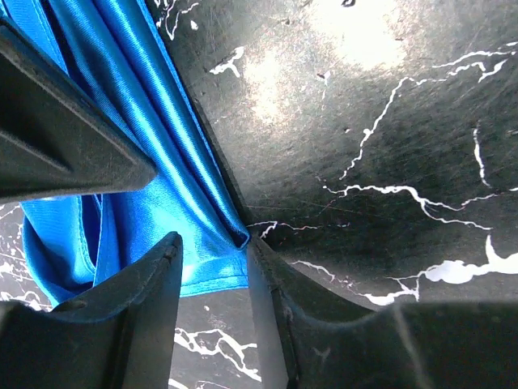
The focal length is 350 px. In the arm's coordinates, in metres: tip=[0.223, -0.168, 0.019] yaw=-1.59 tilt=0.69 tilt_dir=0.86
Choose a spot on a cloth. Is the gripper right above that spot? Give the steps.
Cloth: pixel (91, 234)
Spot straight below the gripper: (218, 235)
Offset right in the picture ≈ -0.079 m
Offset up in the picture ≈ -0.023 m
Picture right, in the arm's axes = (cos(yaw), sin(yaw)) = (cos(-1.59), sin(-1.59)) = (-0.019, -1.000)
Picture up, in the arm's axes = (-sin(yaw), cos(yaw)) = (1.000, -0.019)
Move = offset right * picture right + offset up * picture up = -0.079 * (-0.019, -1.000) + (-0.023) * (1.000, -0.019) = (-0.021, 0.079) m
Goal = tip + move = (0.223, -0.168) + (-0.021, 0.079) = (0.202, -0.089) m
Length of the move = sqrt((-0.021)^2 + 0.079^2) = 0.082 m
Lined up (within 0.02 m)? 0.082 >= 0.02, so no
